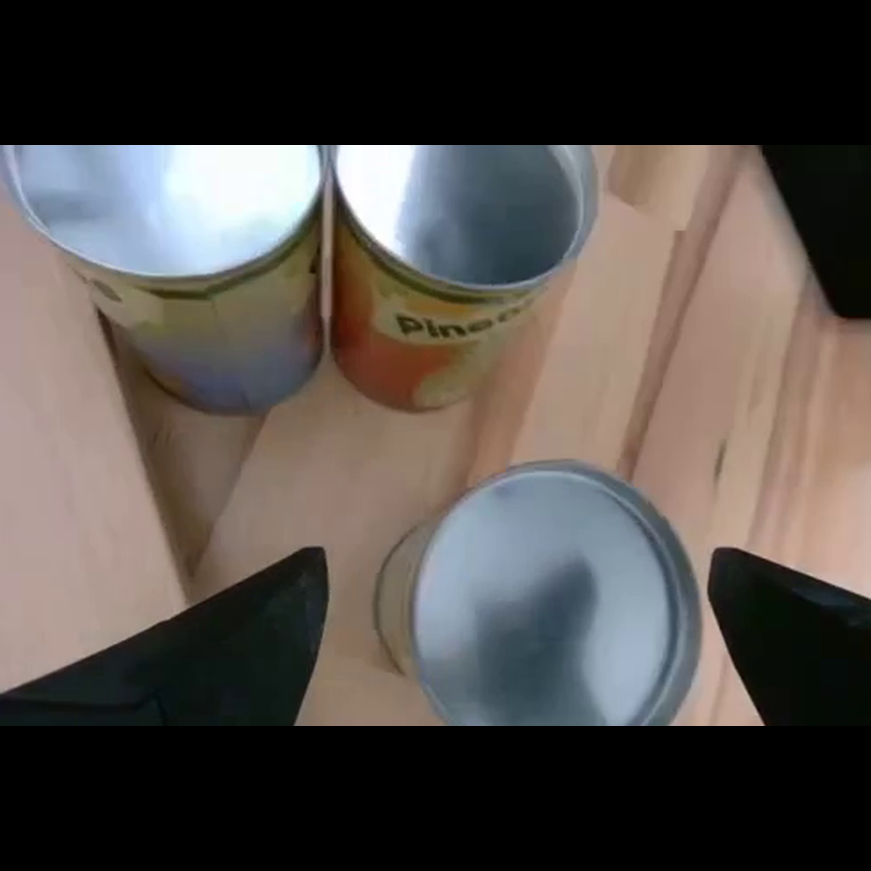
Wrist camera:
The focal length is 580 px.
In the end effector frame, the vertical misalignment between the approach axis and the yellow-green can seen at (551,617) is 16 millimetres down.
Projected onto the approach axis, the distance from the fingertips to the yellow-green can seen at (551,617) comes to 7 millimetres.
